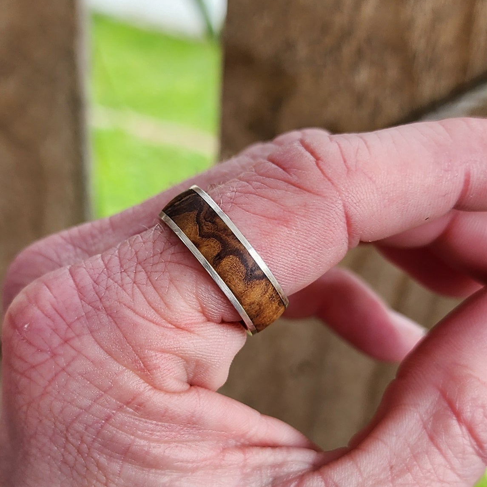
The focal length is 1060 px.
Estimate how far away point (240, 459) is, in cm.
14.7
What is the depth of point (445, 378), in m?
0.15
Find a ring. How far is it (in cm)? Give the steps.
Position in the image: (226, 257)
Opposite edges: (177, 195), (275, 320)
Apparent span = sqrt((275 - 177)**2 + (320 - 195)**2) = 159 px
Actual span ~ 2.1 cm
Depth = focal length * actual span / apparent span = 1060 * 2.1 / 159 = 14.0 cm
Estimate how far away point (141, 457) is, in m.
0.14
